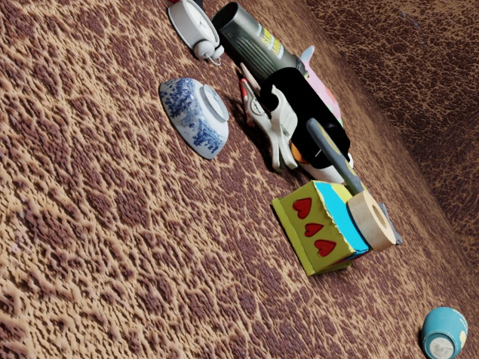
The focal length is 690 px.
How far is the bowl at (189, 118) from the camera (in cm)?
86.2
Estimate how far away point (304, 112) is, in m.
1.156
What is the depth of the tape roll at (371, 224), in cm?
106.2
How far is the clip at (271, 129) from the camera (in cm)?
110.0
